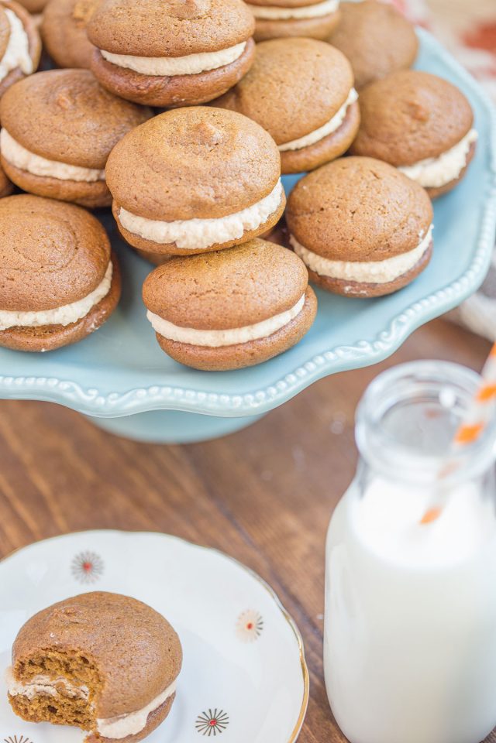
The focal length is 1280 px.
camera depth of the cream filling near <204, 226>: 47 centimeters.
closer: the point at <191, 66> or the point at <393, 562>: The point at <393, 562>.
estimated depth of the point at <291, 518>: 53 centimeters.
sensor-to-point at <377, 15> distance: 59 centimeters.
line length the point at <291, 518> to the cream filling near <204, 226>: 13 centimeters.
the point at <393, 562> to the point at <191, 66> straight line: 21 centimeters.
